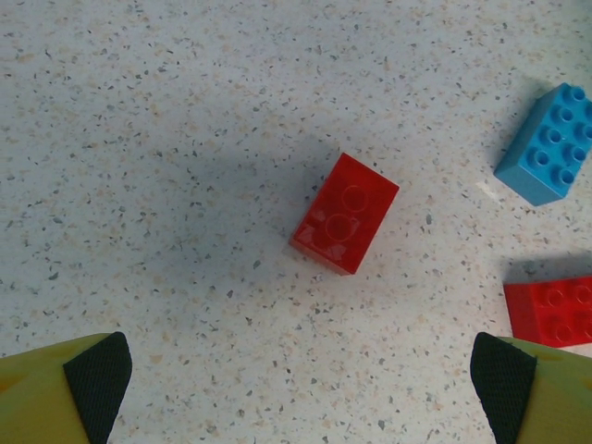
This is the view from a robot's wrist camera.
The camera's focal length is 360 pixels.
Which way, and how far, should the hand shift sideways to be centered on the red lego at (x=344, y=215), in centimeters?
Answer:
Right by 1.9 cm.
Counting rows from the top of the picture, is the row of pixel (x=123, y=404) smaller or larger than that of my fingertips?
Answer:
Larger.
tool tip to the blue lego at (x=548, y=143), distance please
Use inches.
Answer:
7.0 in.
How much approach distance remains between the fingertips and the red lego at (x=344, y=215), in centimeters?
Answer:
8.1 cm.
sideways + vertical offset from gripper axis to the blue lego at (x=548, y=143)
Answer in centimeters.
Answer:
Right by 13.0 cm, then up by 2.4 cm.
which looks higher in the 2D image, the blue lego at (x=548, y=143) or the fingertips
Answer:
The blue lego at (x=548, y=143).
